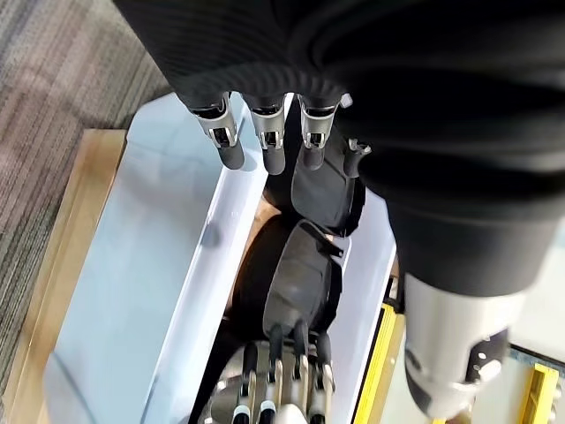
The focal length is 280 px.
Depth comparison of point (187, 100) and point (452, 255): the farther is point (187, 100).
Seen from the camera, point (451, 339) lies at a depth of 2.8 in.
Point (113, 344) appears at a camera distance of 9.6 in.
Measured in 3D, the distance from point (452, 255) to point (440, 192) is 0.6 in.
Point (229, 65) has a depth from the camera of 2.5 in.
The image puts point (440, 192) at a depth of 2.1 in.
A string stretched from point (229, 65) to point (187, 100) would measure 1.1 in.
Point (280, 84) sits 2.8 in from the camera.
